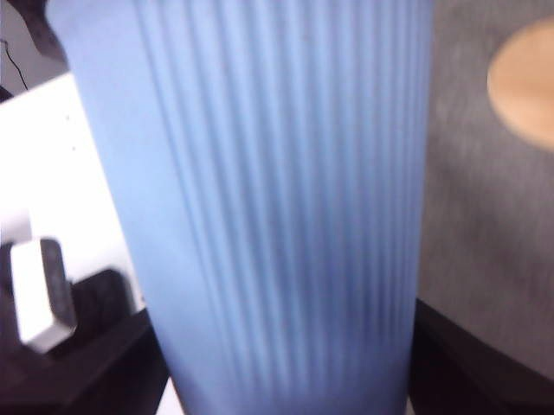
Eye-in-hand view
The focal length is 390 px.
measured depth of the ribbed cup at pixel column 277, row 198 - 6.4 cm
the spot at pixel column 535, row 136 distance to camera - 33.6 cm
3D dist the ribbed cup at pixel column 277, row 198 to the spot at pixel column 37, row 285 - 23.2 cm
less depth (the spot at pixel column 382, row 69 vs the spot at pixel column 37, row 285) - the spot at pixel column 382, row 69
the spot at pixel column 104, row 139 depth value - 6.8 cm
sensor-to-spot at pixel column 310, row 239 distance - 6.7 cm
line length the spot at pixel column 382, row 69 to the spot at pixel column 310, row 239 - 3.0 cm
